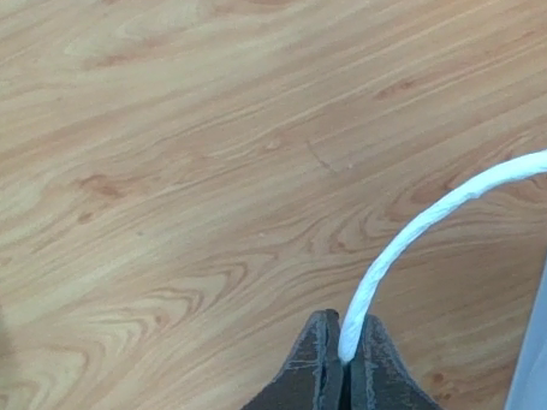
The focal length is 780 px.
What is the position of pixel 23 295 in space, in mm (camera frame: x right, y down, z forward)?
(-140, 51, 454)

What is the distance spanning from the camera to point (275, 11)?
487 mm

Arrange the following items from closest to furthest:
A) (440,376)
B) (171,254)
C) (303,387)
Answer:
(303,387) → (440,376) → (171,254)

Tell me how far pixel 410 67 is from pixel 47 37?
0.22m

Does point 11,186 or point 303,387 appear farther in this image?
point 11,186

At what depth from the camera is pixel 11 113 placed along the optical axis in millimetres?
482

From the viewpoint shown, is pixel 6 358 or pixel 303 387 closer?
pixel 303 387

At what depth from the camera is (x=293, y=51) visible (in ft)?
1.57

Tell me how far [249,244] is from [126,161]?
8.8 cm

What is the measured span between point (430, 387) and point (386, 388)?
0.34 meters

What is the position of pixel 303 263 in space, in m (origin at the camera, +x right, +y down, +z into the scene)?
(0.018, 0.034, 0.446)

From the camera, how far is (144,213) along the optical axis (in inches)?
18.15

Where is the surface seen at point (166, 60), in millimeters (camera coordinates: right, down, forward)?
(-63, -87, 484)

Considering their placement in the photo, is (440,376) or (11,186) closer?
(440,376)

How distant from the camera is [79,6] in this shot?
1.630 ft

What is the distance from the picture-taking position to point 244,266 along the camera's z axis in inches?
17.67

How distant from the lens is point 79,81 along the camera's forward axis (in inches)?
19.07

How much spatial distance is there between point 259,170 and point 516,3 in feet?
0.63

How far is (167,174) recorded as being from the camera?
0.47m

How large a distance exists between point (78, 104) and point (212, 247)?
0.12 meters

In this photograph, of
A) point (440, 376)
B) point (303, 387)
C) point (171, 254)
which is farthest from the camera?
point (171, 254)

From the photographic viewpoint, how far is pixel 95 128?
1.563ft

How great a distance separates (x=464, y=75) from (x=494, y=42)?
2.9 cm
